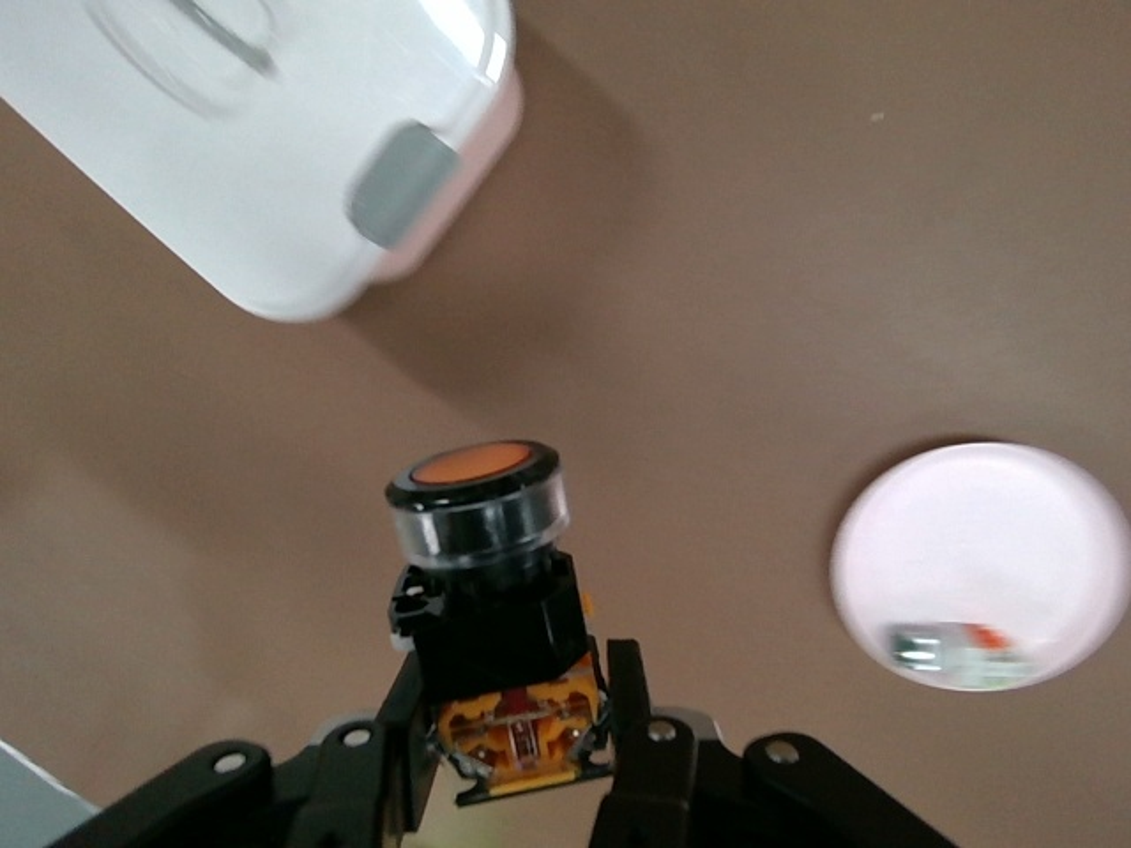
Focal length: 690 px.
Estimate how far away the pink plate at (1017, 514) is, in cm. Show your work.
True size ≈ 17.4 cm
Opposite edges: (980, 442), (980, 691)
Size in the image = 691 - 442 = 249 px
Distance from the camera = focal length × true size / size in the image = 690 × 17.4 / 249 = 48.2 cm
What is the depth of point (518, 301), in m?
0.52
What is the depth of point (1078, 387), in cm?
46.0
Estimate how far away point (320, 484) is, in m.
0.58
